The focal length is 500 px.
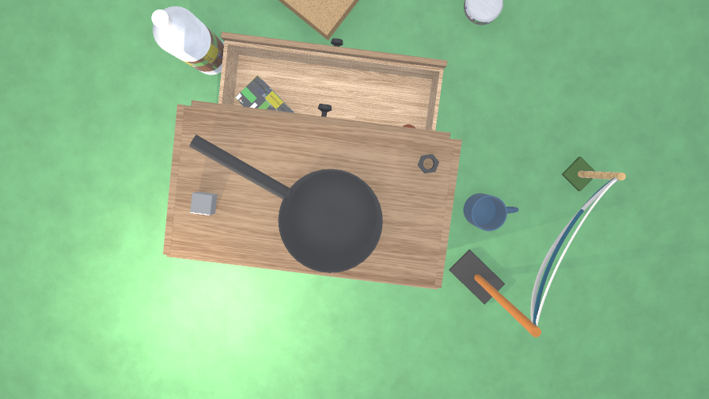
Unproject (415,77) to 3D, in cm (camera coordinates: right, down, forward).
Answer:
(14.1, -28.6, 116.6)

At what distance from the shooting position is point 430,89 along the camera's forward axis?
1.168 meters

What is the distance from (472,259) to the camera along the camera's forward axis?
120.1 cm

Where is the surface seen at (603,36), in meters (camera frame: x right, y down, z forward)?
(0.586, -0.385, 1.176)

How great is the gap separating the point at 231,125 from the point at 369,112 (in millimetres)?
386

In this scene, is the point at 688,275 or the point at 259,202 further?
the point at 688,275

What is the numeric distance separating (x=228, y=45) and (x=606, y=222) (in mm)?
970

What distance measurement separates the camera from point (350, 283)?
1.219 meters

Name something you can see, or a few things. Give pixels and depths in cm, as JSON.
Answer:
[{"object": "cube", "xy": [203, 203], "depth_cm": 86.8}, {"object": "nut", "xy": [434, 166], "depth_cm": 88.2}, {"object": "mug", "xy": [487, 211], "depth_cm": 120.3}, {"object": "bottle", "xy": [187, 39], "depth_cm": 92.8}]

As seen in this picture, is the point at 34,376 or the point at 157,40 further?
the point at 34,376

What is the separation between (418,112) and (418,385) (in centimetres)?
67.0

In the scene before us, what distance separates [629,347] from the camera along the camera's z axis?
4.051 feet

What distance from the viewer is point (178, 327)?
48.27 inches

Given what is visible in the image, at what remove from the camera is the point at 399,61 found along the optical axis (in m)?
1.051

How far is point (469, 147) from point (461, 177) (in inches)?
2.92

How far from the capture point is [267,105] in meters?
1.091

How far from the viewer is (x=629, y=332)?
123.2 cm
